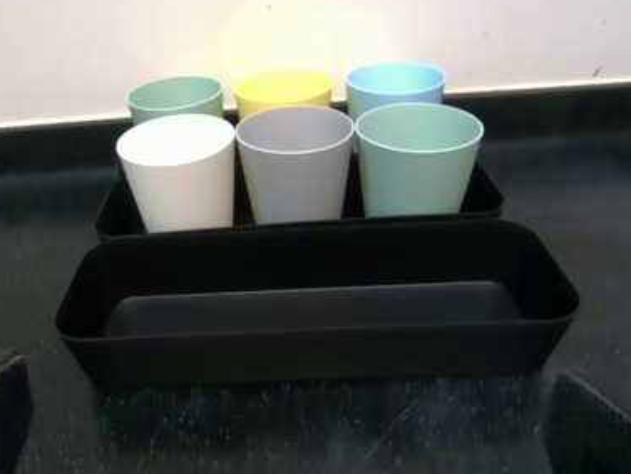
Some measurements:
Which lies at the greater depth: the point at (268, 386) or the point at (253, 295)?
point at (253, 295)
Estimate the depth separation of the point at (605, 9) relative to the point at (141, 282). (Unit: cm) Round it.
12
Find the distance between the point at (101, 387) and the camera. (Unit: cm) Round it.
28
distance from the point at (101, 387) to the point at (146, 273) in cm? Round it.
8
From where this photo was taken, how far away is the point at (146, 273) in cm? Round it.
33
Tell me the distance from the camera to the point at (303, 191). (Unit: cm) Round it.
34
